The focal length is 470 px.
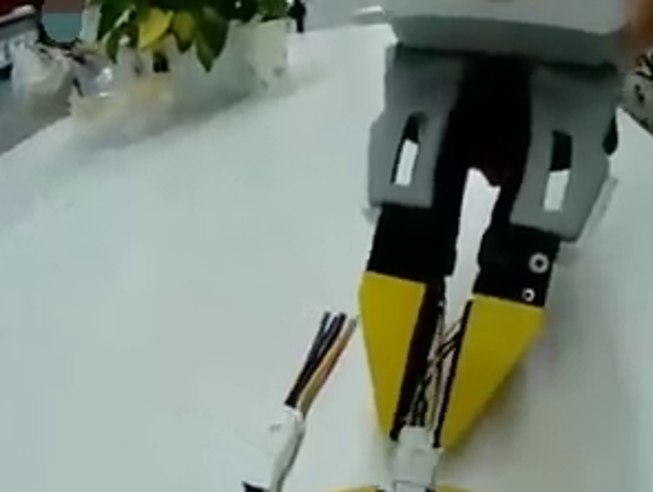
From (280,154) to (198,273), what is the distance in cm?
19.4

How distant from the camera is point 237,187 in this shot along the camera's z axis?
380 millimetres

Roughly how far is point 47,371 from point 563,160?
0.852 feet

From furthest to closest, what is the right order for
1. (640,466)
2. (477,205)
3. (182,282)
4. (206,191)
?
(206,191) → (477,205) → (182,282) → (640,466)

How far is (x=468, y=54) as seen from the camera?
0.145 meters

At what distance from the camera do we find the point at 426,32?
140 millimetres

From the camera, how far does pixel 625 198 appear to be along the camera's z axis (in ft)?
0.889

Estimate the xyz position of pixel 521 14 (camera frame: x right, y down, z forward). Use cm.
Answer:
(5.2, -6.7, 11.4)

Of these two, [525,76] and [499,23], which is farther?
[525,76]

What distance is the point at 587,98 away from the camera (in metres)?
0.129

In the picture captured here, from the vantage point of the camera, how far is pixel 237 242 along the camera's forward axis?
0.971 ft

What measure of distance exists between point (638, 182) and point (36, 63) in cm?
164.7

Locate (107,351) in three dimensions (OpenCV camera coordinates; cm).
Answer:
(-11.7, 5.2, 22.3)

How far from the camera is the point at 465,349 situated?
12.5 cm

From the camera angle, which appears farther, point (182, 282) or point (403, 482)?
point (182, 282)

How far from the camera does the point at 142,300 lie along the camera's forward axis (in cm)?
25.9

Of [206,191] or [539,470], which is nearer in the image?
[539,470]

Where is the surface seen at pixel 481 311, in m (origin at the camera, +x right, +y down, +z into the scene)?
(0.043, 0.018, 0.124)

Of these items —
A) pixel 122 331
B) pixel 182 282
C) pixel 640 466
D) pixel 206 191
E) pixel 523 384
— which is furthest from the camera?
pixel 206 191

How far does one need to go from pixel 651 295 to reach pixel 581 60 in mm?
129

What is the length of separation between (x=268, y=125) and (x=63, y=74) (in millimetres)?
1120

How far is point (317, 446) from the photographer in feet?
0.513

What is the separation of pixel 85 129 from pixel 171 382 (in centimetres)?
80.3
